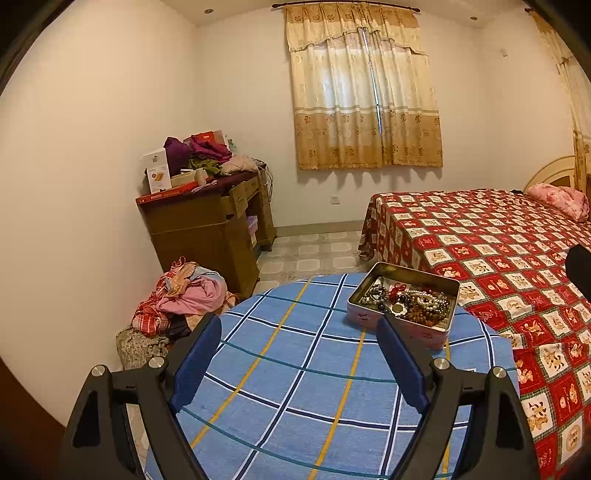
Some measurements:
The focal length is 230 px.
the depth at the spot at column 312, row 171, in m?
2.14
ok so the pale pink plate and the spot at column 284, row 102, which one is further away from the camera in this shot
not in view
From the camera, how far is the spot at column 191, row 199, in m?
1.12
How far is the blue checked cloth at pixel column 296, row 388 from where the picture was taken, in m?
0.30
